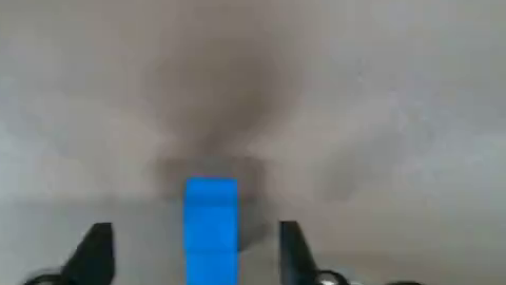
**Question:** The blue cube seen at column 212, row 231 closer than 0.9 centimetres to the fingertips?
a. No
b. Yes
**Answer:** a. No

